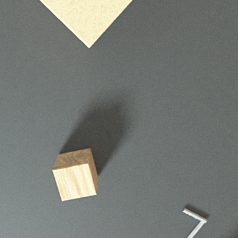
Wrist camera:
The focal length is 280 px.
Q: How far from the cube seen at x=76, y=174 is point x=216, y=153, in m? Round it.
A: 0.12 metres
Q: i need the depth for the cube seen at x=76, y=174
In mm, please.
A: 210 millimetres
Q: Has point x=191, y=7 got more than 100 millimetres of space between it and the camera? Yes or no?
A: yes
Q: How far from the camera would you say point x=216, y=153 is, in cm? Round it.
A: 24 centimetres
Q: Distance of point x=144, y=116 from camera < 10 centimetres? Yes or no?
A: no
